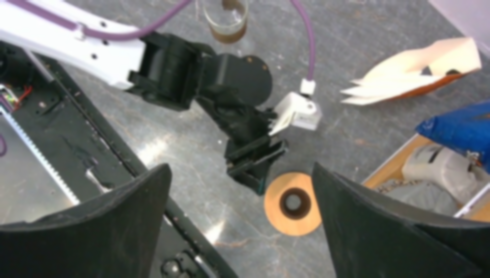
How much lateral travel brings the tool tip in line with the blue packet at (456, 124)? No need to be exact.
Right: 27 centimetres.
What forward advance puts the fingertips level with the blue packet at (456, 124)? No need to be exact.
Roughly 13 centimetres.
